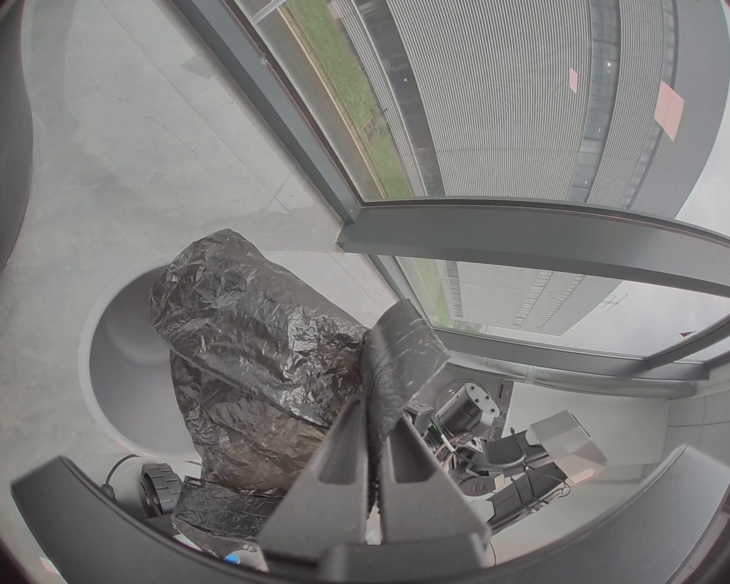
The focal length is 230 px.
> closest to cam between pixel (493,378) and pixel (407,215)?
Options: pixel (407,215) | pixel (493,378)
pixel (407,215)
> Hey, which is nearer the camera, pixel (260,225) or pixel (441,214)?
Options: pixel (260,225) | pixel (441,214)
pixel (260,225)
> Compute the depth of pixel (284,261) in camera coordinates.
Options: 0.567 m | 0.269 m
0.567 m
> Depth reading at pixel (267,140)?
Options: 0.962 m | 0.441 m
0.441 m
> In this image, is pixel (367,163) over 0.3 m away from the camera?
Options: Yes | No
Yes
